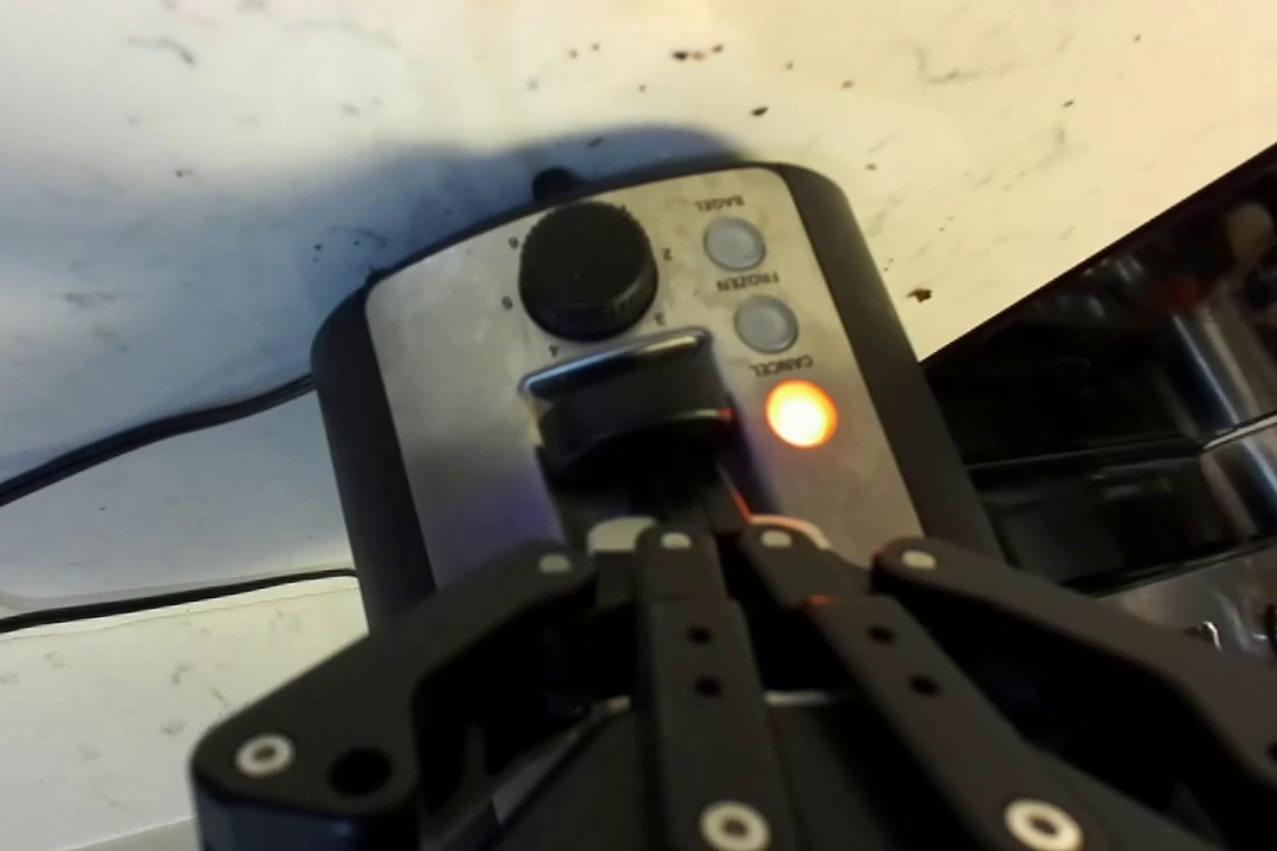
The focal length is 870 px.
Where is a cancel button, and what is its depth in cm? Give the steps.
Pixel: (799, 415)
Endpoints: (765, 414), (837, 414)
Size in pixels = 837 - 765 = 72 px
True size ≈ 1.3 cm
Depth = focal length × true size / size in pixels = 870 × 1.3 / 72 = 15.7 cm
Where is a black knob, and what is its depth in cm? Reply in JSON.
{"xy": [587, 272], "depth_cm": 15.5}
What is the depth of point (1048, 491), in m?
0.829
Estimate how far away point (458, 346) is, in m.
0.169
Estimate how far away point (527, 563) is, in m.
0.119
